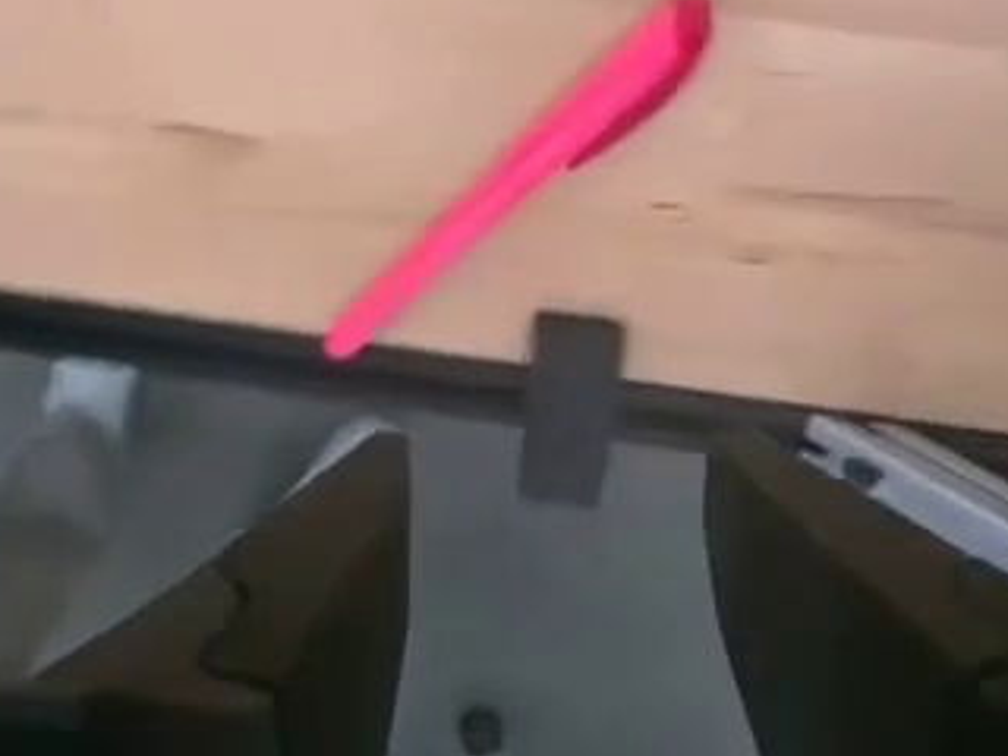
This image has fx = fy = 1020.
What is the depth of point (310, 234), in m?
0.286
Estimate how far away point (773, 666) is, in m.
0.088
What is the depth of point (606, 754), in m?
0.364
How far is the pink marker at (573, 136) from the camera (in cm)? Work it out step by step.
Real size: about 14.2 cm
Opposite edges: (346, 361), (709, 3)
Size in the image = sqrt((709 - 346)^2 + (361 - 3)^2) = 510 px
Depth = focal length * real size / size in the image = 1020 * 14.2 / 510 = 28.4 cm
